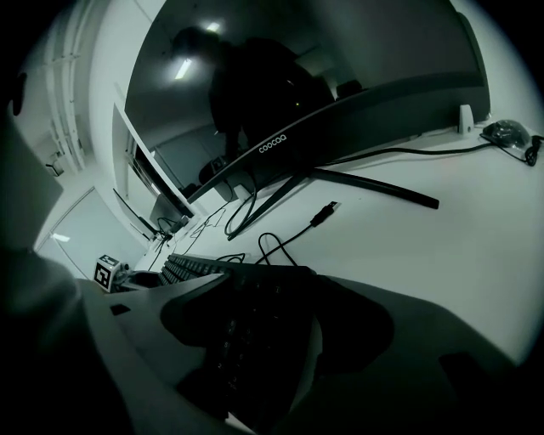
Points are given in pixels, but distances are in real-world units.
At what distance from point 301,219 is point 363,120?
20.4 cm

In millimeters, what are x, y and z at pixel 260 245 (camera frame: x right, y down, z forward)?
(-18, 48, 191)

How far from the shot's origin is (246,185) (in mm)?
358

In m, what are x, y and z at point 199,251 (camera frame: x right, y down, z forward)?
(-0.199, 0.102, 0.315)

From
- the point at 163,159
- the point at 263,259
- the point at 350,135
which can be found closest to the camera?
the point at 263,259

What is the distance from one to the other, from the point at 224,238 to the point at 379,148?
0.37 metres

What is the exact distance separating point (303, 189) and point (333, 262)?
0.534 ft

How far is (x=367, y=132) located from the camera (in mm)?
177

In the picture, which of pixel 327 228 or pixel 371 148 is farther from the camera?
pixel 371 148

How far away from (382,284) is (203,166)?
305 millimetres

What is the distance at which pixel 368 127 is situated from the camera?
6.73 inches

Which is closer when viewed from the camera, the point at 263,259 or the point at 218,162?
the point at 263,259

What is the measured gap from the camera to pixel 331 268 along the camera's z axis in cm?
10.8

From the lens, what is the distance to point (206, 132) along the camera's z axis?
0.577ft

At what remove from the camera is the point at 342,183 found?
0.19 metres

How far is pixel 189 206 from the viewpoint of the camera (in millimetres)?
705

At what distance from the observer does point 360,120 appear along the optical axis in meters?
0.17

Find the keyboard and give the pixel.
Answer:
(247, 314)
